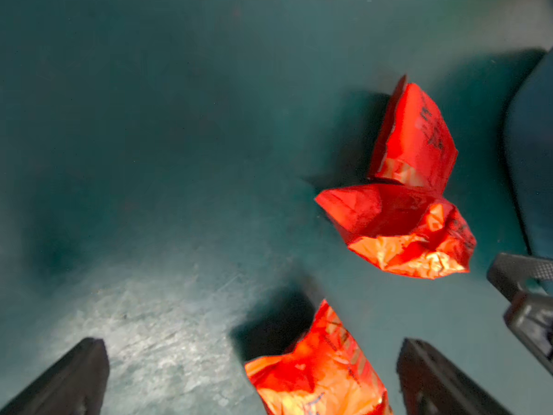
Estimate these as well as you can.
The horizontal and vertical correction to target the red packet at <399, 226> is 6.9cm right and 0.3cm up.
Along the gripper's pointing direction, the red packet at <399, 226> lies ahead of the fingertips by 6.3cm.
